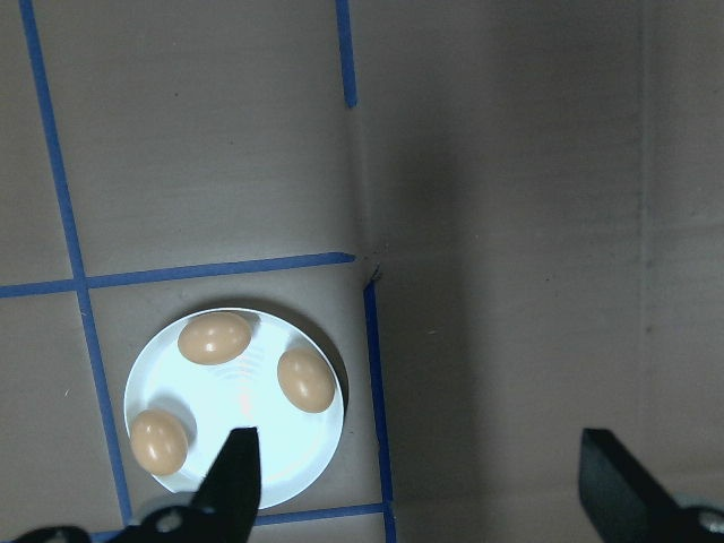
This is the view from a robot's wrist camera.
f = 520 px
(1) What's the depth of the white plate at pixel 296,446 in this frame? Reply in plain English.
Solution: The depth of the white plate at pixel 296,446 is 18.0 in.
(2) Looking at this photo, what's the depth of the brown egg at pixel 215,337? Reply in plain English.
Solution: Relative to the camera, the brown egg at pixel 215,337 sits at a depth of 16.0 in.
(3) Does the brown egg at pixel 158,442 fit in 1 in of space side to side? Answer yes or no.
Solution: no
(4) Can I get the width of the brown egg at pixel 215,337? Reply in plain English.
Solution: The real width of the brown egg at pixel 215,337 is roughly 2.2 in.
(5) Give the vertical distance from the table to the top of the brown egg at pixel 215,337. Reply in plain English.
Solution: Measured up from the table, the highest point of the brown egg at pixel 215,337 is at 1.4 in.
